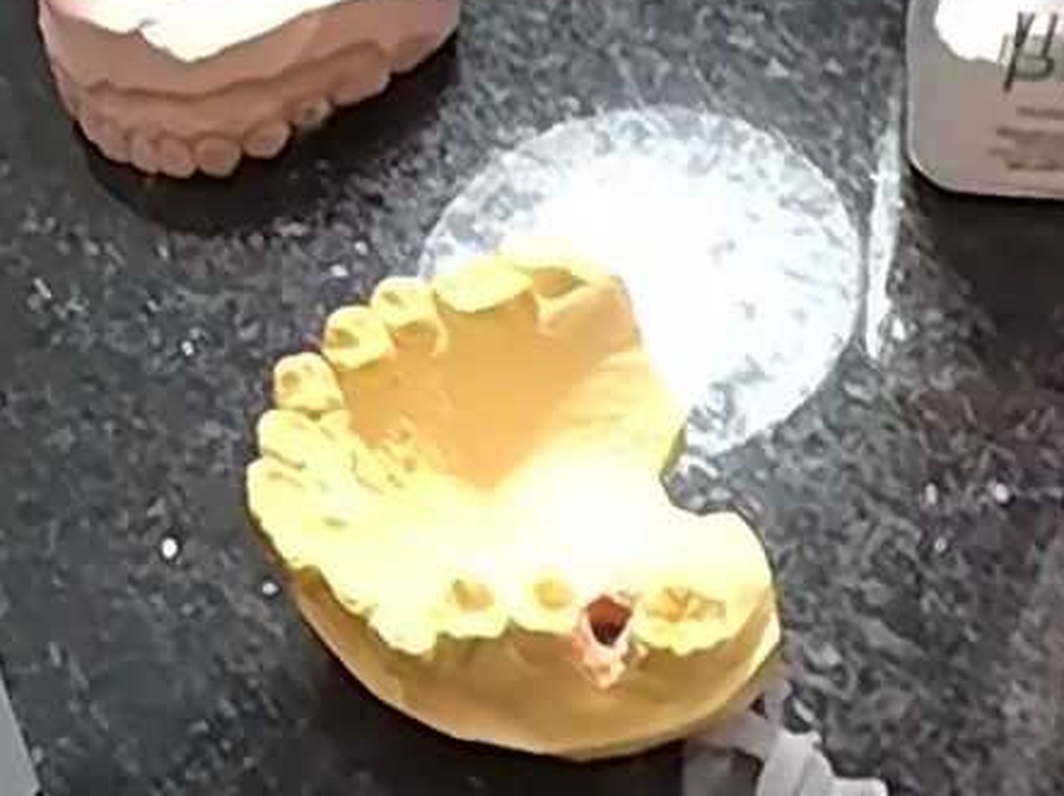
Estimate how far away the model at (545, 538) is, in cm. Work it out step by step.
Edges: (378, 285), (631, 757)
Physical size ≈ 6.1 cm
Size in pixels = √((631 - 378)² + (757 - 285)²) = 536 px
Focal length ≈ 1660 px
Distance = focal length × physical size / size in pixels = 1660 × 6.1 / 536 = 18.9 cm
